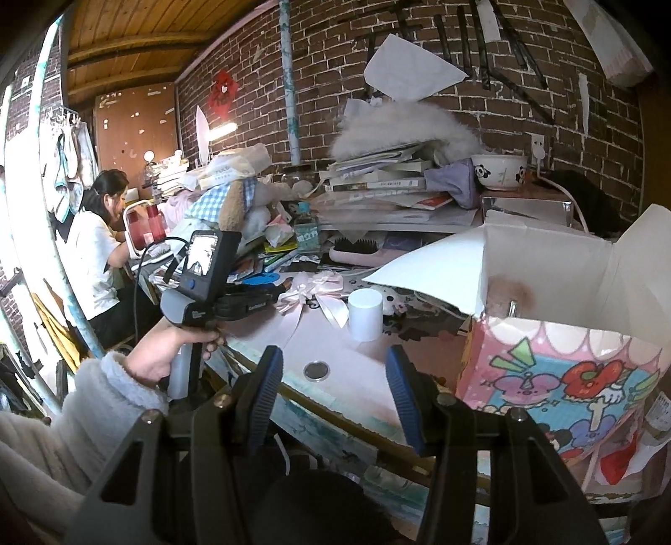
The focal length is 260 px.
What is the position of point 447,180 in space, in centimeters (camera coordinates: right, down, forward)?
(20.8, -19.3, 41.6)

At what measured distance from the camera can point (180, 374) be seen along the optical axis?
262 millimetres

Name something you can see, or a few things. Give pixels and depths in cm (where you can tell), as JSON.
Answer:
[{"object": "seated person", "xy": [100, 251]}, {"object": "container", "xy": [566, 377]}, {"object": "white cup", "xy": [365, 314], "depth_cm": 27.9}, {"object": "coin", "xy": [316, 370], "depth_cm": 26.6}, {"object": "counter", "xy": [335, 348], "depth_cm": 29.7}]

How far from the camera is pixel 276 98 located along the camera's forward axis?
85.0 centimetres

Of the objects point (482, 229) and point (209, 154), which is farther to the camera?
point (209, 154)

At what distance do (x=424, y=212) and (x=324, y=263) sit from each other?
208 mm

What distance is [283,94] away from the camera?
824mm

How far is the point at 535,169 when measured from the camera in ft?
1.54

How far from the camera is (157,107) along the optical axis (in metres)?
1.12

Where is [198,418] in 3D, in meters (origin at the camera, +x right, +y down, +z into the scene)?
(-0.042, 0.041, 0.062)

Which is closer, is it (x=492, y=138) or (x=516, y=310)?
(x=516, y=310)

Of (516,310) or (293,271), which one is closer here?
(516,310)

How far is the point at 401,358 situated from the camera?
0.350ft

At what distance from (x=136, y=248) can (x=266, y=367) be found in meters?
0.92

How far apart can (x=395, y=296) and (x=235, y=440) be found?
0.29 meters

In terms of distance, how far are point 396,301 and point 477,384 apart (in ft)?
0.65

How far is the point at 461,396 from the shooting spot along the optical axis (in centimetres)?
14.9

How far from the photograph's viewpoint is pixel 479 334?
4.71 inches
